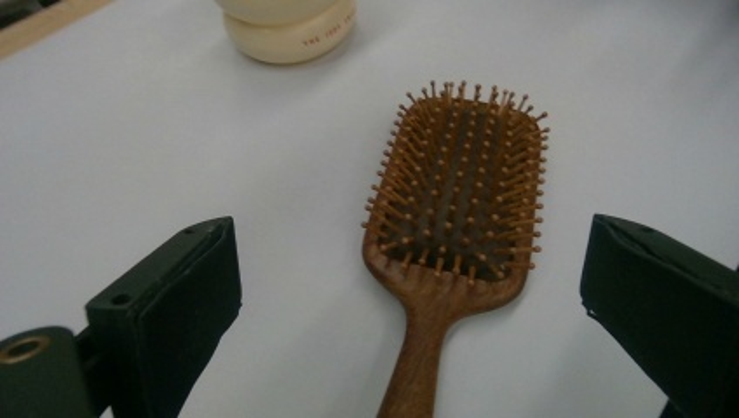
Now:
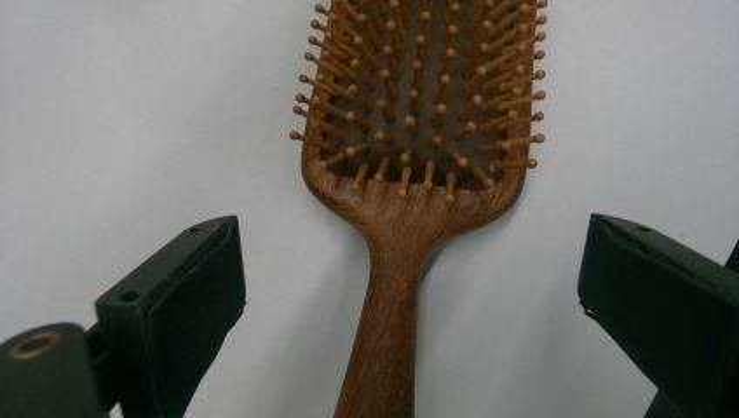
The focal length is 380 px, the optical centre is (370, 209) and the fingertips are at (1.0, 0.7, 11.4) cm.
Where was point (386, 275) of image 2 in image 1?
[418, 336]
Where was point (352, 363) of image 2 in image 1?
[385, 402]
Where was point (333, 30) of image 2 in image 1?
[400, 160]
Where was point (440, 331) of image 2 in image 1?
[454, 392]
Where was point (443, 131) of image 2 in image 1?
[469, 236]
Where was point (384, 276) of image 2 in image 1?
[416, 336]
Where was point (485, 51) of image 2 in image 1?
[502, 186]
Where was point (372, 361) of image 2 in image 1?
[401, 401]
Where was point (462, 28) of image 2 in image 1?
[488, 170]
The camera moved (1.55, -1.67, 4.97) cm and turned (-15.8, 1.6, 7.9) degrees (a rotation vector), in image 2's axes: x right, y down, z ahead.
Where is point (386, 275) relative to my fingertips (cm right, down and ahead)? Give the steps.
Match in image 1: (418, 336)
Lens distortion: small
Corrected for the turn = (418, 336) rotated by (15.8, -1.6, -7.9) degrees = (414, 220)
Disparity in y = 220 - 275 = -55 px
Pixels from centre = 220 - 209 = 11 px
Depth = (focal length × move down - pixels from centre × move ahead) / disparity = (380 × (-1.67) - 11 × 4.97) / (-55) = (-634.6 - 54.67) / (-55) = -689.27 / (-55) = 12.5 cm
Right of the camera = (x - centre x) × depth / focal length = (386 - 370) × 12.5 / 380 = 0.5 cm
Down from the camera = (y - centre y) × depth / focal length = (275 - 209) × 12.5 / 380 = 2.2 cm
From the fingertips = (right, down, depth) - fingertips = (0.5, 2.2, 12.5) - (1.0, 0.7, 11.4) = (-0.5, 1.5, 1.1) cm
Is that point where the fingertips would close? maybe
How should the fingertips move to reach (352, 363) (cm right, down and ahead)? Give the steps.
Match in image 1: (385, 402)
Lens distortion: small
Corrected for the turn = (385, 402) rotated by (15.8, -1.6, -7.9) degrees = (391, 281)
Disparity in y = 281 - 363 = -82 px
Pixels from centre = 281 - 209 = 72 px
Depth = (focal length × move down - pixels from centre × move ahead) / disparity = (380 × (-1.67) - 72 × 4.97) / (-82) = (-634.6 - 357.84) / (-82) = -992.44 / (-82) = 12.1 cm
Right of the camera = (x - centre x) × depth / focal length = (352 - 370) × 12.1 / 380 = -0.6 cm
Down from the camera = (y - centre y) × depth / focal length = (363 - 209) × 12.1 / 380 = 4.9 cm
From the fingertips = (right, down, depth) - fingertips = (-0.6, 4.9, 12.1) - (1.0, 0.7, 11.4) = (-1.6, 4.2, 0.7) cm
Is that point where the fingertips would close? no
